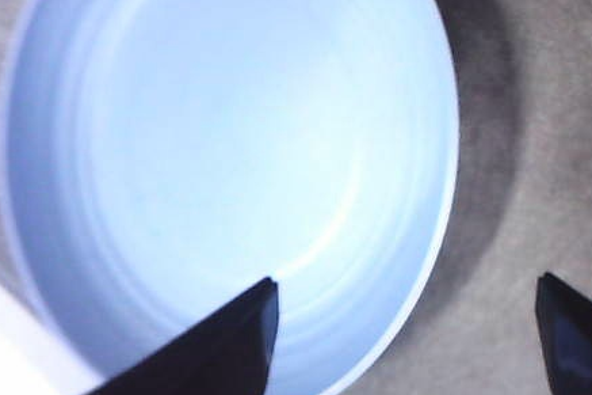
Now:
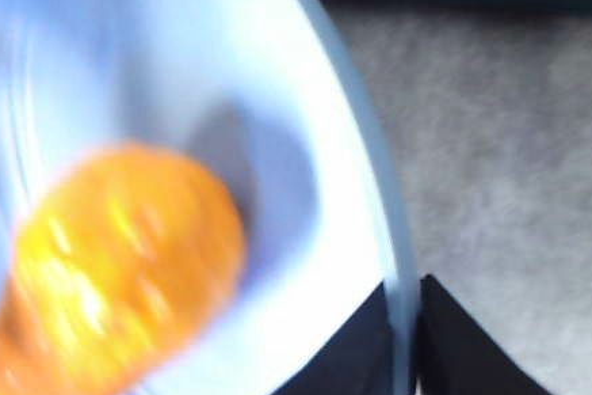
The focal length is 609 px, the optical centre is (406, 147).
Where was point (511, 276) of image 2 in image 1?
[475, 216]
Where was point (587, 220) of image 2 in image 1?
[572, 179]
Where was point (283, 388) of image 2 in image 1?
on the gripper
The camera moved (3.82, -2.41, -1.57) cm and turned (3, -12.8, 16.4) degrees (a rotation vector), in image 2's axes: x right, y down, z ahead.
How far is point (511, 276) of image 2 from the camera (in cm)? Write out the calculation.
In image 1: (475, 216)
Lens distortion: small
Without the rotation = (475, 216) rotated by (-3, 12.8, -16.4) degrees = (641, 209)
Shift in x = 641 − 511 = 130 px
Pixels from centre = 641 − 406 = 235 px
Depth = (focal length × move right − pixels from centre × move ahead) ÷ shift = (609 × 3.82 − 235 × (-1.57)) ÷ 130 = (2326.38 − (-368.95)) ÷ 130 = 2695.33 ÷ 130 = 20.7 cm
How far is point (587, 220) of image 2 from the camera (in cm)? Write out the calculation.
In image 1: (572, 179)
Lens distortion: small
Without the rotation = (572, 179) rotated by (-3, 12.8, -16.4) degrees = (737, 142)
Shift in x = 737 − 587 = 150 px
Pixels from centre = 737 − 406 = 331 px
Depth = (focal length × move right − pixels from centre × move ahead) ÷ shift = (609 × 3.82 − 331 × (-1.57)) ÷ 150 = (2326.38 − (-519.67)) ÷ 150 = 2846.05 ÷ 150 = 19.0 cm
